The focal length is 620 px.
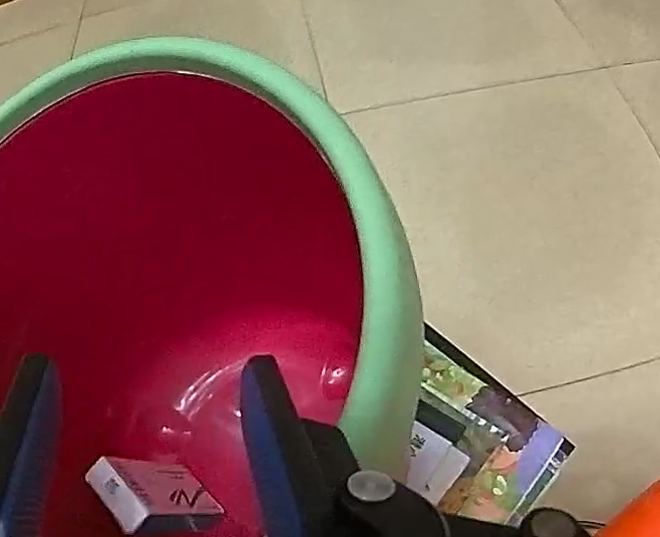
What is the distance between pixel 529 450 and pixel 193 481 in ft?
0.741

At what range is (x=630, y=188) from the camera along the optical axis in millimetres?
836

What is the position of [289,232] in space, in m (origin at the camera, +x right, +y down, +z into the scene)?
(-0.021, -0.019, 0.322)

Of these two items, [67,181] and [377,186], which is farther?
[67,181]

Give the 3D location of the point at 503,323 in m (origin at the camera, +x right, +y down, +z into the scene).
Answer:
(0.221, 0.070, 0.758)

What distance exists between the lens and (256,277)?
1.227ft

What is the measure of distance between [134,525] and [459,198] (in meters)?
0.660

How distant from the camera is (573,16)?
3.409 feet

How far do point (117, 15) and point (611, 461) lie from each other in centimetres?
125.6

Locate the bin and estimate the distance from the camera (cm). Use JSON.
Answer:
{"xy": [389, 273], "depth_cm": 17.0}

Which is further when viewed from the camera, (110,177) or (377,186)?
(110,177)

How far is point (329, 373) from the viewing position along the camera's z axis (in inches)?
16.20

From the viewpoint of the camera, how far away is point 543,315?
0.757 meters

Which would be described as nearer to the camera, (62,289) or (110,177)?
(110,177)

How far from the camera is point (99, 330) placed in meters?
0.359

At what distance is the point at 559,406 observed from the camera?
0.694 m

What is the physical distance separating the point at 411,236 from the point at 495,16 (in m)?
0.512

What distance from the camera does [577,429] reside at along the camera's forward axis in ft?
2.218
